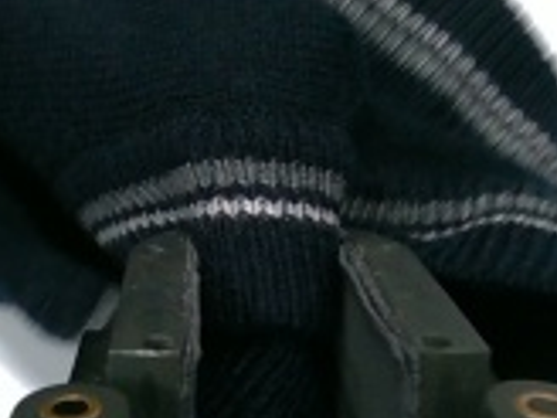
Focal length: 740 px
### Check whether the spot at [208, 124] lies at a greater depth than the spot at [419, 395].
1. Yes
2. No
1

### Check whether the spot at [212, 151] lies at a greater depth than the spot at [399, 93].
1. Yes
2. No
2

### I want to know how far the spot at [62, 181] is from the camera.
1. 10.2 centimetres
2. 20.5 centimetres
1

